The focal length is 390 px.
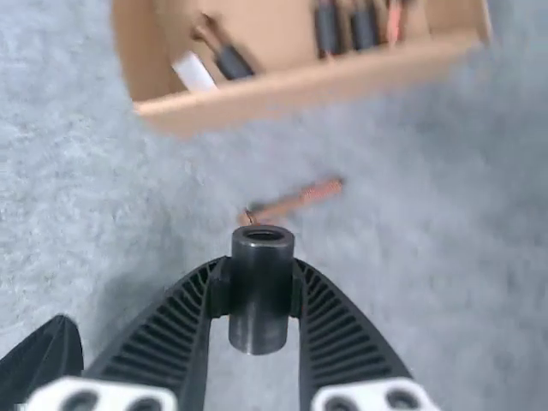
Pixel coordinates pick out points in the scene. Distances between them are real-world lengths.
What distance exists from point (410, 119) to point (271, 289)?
0.19m

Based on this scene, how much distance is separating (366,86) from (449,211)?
100mm

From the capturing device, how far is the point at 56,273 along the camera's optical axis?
295 millimetres

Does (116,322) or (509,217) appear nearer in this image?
(509,217)

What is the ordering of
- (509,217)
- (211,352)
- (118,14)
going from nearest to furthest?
(118,14) → (509,217) → (211,352)

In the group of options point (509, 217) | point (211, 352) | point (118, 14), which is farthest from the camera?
point (211, 352)

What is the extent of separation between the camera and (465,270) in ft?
0.85

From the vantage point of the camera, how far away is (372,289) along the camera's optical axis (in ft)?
0.87

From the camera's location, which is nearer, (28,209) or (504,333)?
(504,333)

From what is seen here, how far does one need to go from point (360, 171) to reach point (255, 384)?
6.64 inches

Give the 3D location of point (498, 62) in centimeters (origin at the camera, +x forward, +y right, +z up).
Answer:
(25.4, 14.2, 9.4)

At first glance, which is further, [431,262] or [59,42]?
[59,42]

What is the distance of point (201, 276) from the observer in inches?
4.76

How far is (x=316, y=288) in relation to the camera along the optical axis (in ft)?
0.38

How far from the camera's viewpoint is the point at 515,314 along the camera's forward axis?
25.4cm

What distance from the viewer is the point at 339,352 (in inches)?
3.52

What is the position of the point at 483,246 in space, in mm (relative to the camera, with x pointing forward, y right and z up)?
(256, 133, -27)

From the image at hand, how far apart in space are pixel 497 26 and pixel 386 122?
0.09 metres

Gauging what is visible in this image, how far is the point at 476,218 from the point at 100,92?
281 millimetres

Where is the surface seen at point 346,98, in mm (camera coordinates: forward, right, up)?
(263, 44, 73)

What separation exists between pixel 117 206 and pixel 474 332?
0.27 meters

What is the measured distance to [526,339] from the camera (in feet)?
0.83

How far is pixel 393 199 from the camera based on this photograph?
263 mm
